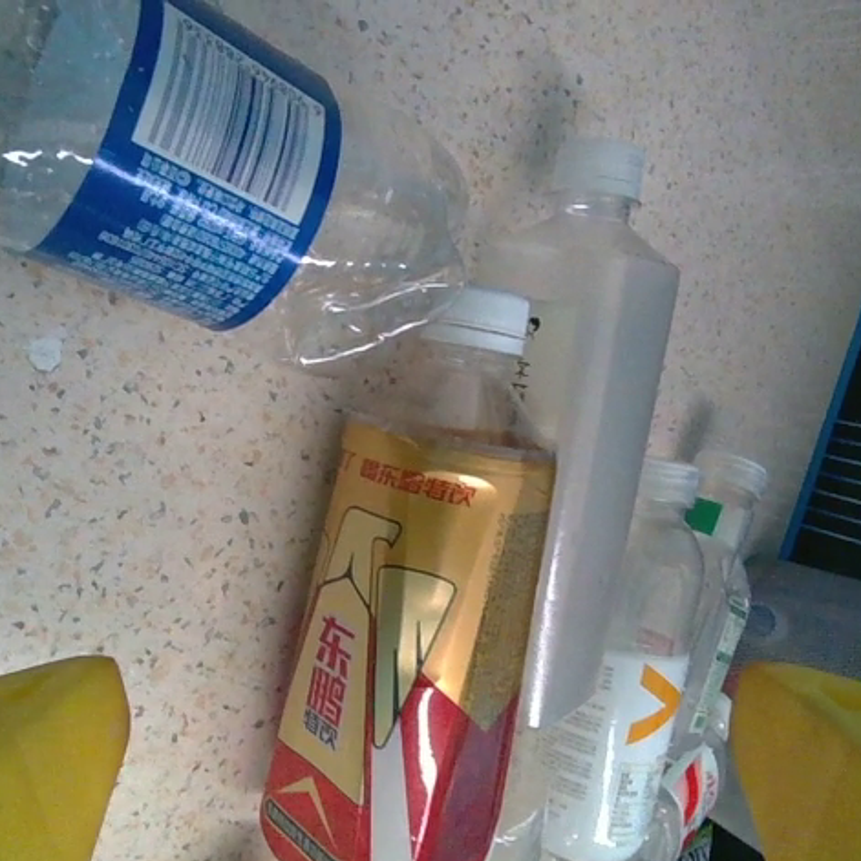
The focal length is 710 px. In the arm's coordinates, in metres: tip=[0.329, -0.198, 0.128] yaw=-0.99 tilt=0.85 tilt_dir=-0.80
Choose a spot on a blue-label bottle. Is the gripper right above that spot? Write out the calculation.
Blue-label bottle: at (180, 148)
Spot straight below the gripper: (66, 477)
Error right in the picture ≈ 0.008 m
Error up in the picture ≈ 0.070 m
Picture right, in the arm's axes = (cos(yaw), sin(yaw)) = (cos(-0.99), sin(-0.99)) = (0.549, -0.836)
Picture up, in the arm's axes = (-sin(yaw), cos(yaw)) = (0.836, 0.549)
Move = error right × picture right + error up × picture up = 0.008 × (0.549, -0.836) + 0.070 × (0.836, 0.549) = (0.063, 0.032) m
Goal = tip + move = (0.329, -0.198) + (0.063, 0.032) = (0.392, -0.166) m
Distance to move = √(0.063² + 0.032²) = 0.071 m
Lined up (within 0.02 m)? 0.071 ≥ 0.02, so no
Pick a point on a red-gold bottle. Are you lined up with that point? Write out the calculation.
Red-gold bottle: at (399, 675)
Spot straight below the gripper: (66, 477)
Error right in the picture ≈ 0.056 m
Error up in the picture ≈ -0.058 m
Picture right, in the arm's axes = (cos(yaw), sin(yaw)) = (cos(-0.99), sin(-0.99)) = (0.549, -0.836)
Picture up, in the arm's axes = (-sin(yaw), cos(yaw)) = (0.836, 0.549)
Move = error right × picture right + error up × picture up = 0.056 × (0.549, -0.836) + (-0.058) × (0.836, 0.549) = (-0.018, -0.079) m
Goal = tip + move = (0.329, -0.198) + (-0.018, -0.079) = (0.311, -0.277) m
Distance to move = √((-0.018)² + (-0.079)²) = 0.081 m
Lined up (within 0.02 m)? 0.081 ≥ 0.02, so no
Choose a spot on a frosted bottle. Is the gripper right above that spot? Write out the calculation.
Frosted bottle: at (591, 456)
Spot straight below the gripper: (66, 477)
Error right in the picture ≈ 0.144 m
Error up in the picture ≈ -0.019 m, after correcting for the viewing angle (in raw pixels, the point is above the landing spot)
Picture right, in the arm's axes = (cos(yaw), sin(yaw)) = (cos(-0.99), sin(-0.99)) = (0.549, -0.836)
Picture up, in the arm's axes = (-sin(yaw), cos(yaw)) = (0.836, 0.549)
Move = error right × picture right + error up × picture up = 0.144 × (0.549, -0.836) + (-0.019) × (0.836, 0.549) = (0.063, -0.131) m
Goal = tip + move = (0.329, -0.198) + (0.063, -0.131) = (0.392, -0.329) m
Distance to move = √(0.063² + (-0.131)²) = 0.145 m
Lined up (within 0.02 m)? 0.145 ≥ 0.02, so no
